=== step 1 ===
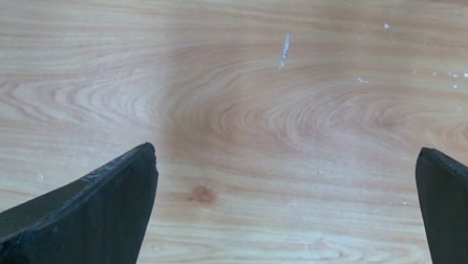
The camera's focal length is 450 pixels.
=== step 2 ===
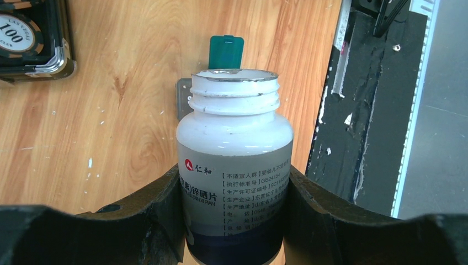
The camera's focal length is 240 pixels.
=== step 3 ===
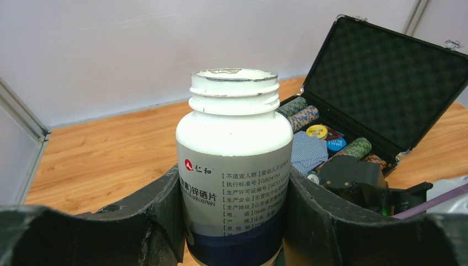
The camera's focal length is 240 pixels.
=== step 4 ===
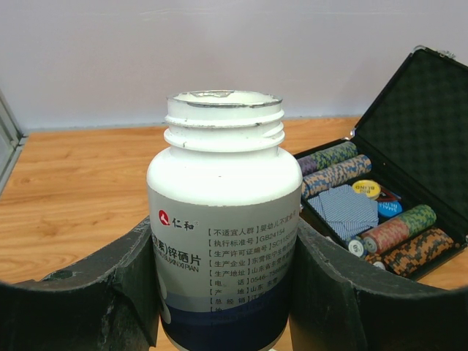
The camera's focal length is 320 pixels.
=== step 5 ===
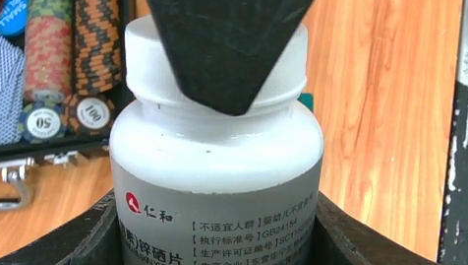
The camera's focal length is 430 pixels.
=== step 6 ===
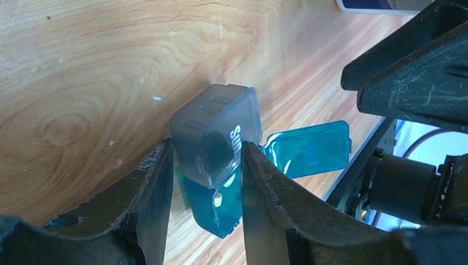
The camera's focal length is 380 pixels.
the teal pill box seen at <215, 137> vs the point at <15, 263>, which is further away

teal pill box seen at <215, 137>

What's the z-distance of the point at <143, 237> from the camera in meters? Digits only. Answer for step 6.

0.076

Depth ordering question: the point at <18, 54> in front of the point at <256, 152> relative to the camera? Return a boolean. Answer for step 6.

True

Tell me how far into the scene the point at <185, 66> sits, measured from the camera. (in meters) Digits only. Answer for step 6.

0.150

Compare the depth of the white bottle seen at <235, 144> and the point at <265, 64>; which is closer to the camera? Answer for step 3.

white bottle seen at <235, 144>

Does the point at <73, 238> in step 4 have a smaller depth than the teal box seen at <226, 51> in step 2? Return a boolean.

False

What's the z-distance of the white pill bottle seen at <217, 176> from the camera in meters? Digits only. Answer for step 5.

0.079

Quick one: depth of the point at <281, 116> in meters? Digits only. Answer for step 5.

0.086

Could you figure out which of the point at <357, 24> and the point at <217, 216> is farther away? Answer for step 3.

point at <357, 24>

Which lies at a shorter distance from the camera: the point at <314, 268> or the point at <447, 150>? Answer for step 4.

point at <314, 268>

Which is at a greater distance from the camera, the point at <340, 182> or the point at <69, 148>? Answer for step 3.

point at <69, 148>

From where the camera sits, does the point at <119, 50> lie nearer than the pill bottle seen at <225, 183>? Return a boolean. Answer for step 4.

False

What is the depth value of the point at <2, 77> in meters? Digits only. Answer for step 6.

0.093

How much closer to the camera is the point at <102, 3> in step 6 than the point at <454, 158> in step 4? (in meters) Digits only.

0.432

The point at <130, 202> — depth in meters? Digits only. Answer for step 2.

0.081

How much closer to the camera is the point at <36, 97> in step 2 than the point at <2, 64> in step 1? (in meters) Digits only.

0.067

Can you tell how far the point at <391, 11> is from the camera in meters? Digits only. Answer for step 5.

0.373

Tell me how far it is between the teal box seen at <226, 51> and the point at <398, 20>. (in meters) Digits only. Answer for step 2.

0.230

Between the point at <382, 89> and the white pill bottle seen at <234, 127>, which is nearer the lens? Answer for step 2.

white pill bottle seen at <234, 127>

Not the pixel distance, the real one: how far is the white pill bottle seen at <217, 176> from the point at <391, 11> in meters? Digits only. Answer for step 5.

0.345

